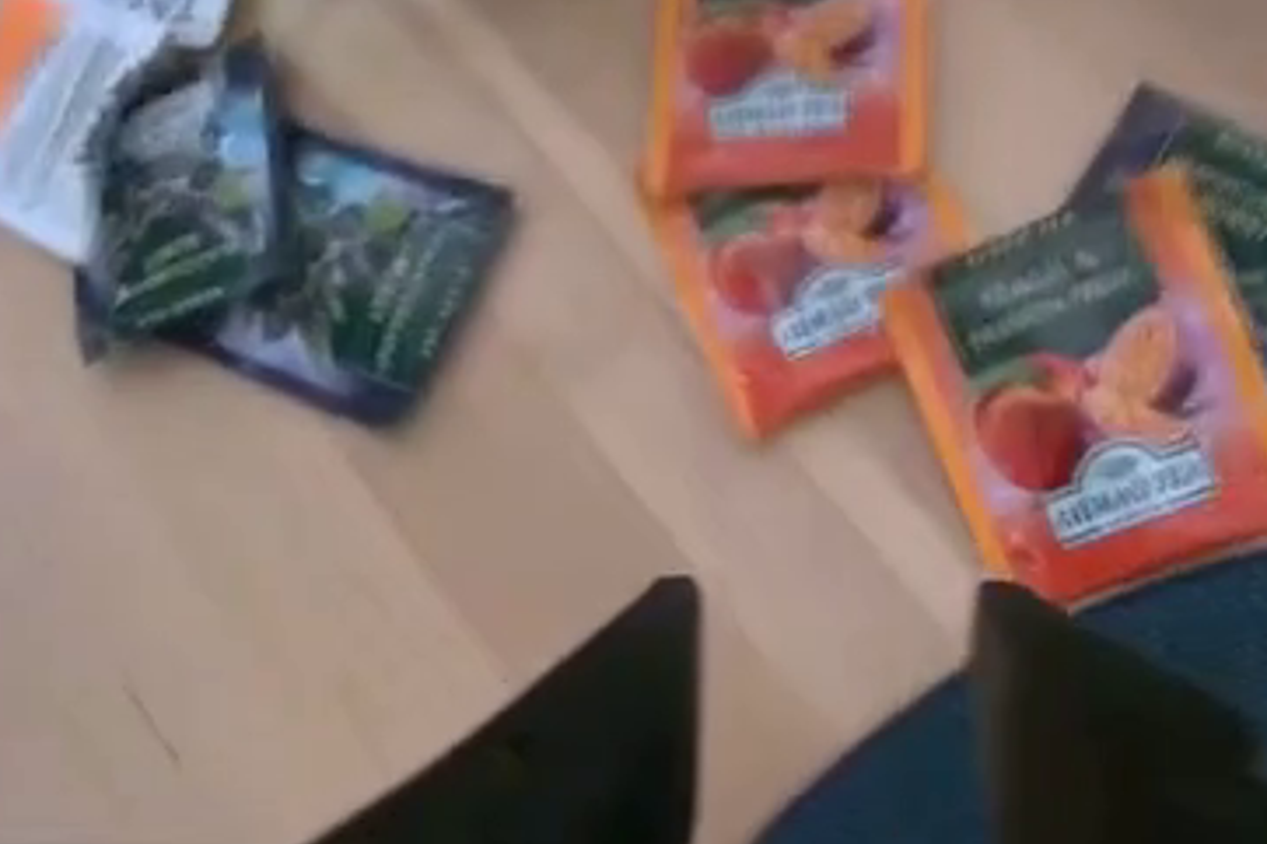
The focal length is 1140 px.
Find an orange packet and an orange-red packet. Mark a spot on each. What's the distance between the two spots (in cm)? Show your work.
Orange packet: pixel (1107, 432), depth: about 22.9 cm
Orange-red packet: pixel (789, 250), depth: about 25.5 cm
Difference across the image: about 7.6 cm
Depth difference = 25.5 - 22.9 = 2.6 cm
Distance = sqrt(difference across the image^2 + depth difference^2) = sqrt(7.6^2 + 2.6^2) = 8.0 cm
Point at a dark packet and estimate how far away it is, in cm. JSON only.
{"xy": [190, 152], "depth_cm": 28.7}
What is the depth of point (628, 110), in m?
0.276
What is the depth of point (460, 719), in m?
0.250
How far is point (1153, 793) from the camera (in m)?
0.068
